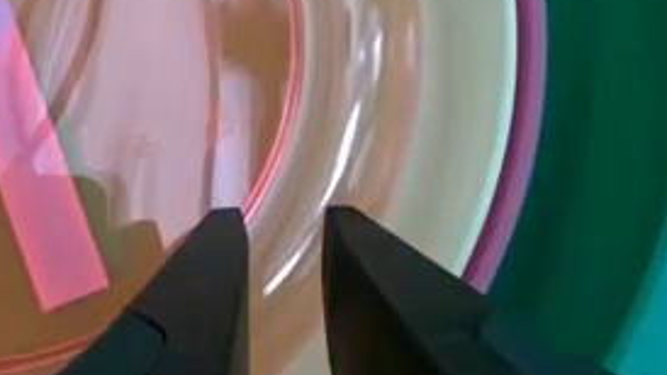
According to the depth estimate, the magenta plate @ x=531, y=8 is 16.1 centimetres from the camera.
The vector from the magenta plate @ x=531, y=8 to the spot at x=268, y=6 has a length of 5.2 centimetres.
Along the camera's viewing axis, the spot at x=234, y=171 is 14.8 centimetres out.
